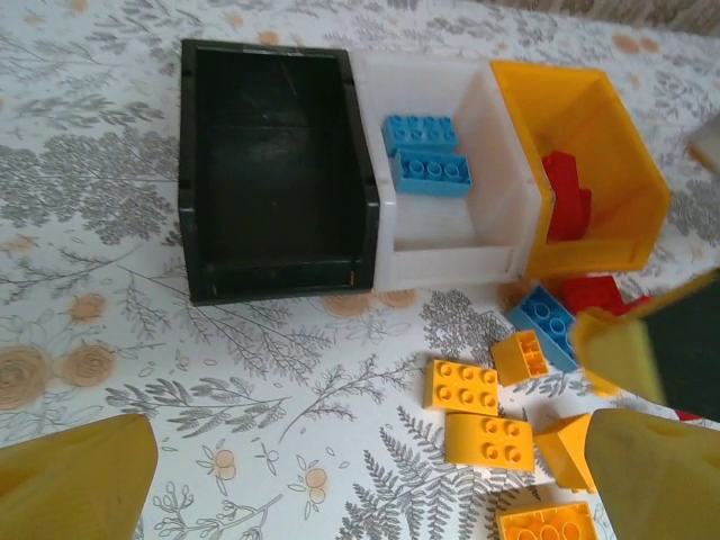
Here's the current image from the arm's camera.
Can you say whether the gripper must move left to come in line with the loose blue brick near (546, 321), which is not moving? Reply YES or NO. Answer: NO
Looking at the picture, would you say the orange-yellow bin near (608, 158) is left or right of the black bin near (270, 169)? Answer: Right
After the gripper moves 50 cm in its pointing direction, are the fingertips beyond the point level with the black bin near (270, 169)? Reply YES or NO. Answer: YES
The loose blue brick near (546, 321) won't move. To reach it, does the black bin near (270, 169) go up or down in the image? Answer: Down
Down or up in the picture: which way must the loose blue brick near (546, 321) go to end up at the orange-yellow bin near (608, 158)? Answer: Up
